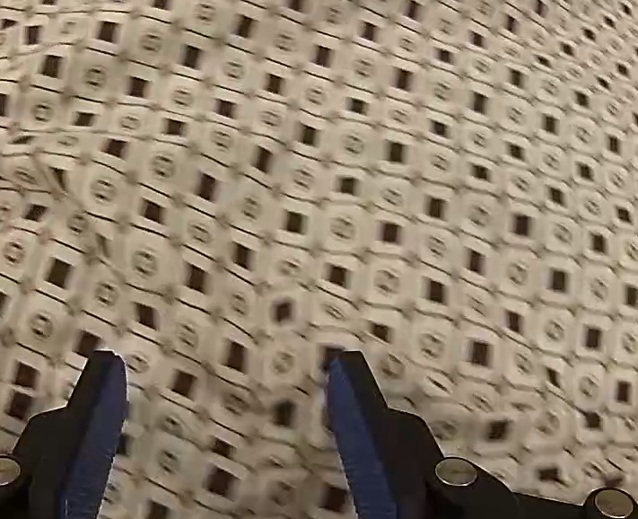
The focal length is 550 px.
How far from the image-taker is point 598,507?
7.2 centimetres

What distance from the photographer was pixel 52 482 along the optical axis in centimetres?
7.1

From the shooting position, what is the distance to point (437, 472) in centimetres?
8.1

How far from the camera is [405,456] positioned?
0.09 m
